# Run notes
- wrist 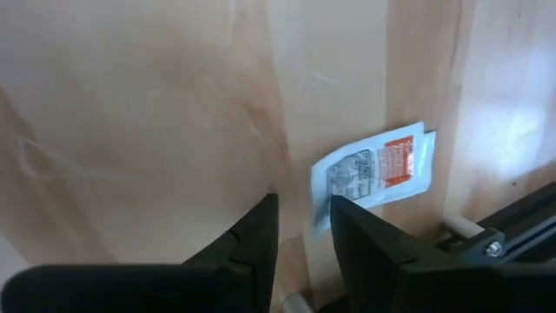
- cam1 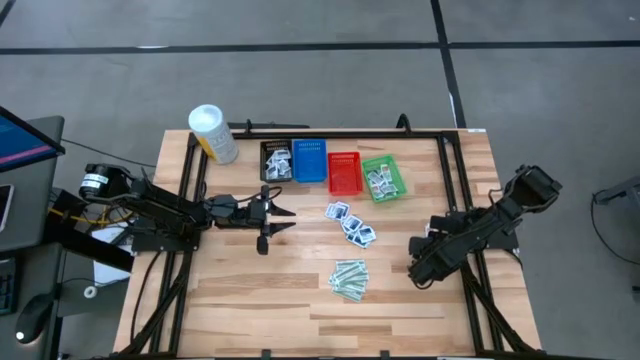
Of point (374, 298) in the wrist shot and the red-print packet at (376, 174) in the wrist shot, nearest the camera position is point (374, 298) in the wrist shot.
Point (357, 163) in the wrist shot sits 121 mm from the camera.
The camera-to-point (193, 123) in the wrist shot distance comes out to 91 mm.
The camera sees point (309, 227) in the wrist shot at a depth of 128 mm.
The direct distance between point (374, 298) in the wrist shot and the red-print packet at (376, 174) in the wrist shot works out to 68 mm.
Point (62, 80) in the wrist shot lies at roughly 74 mm from the camera.
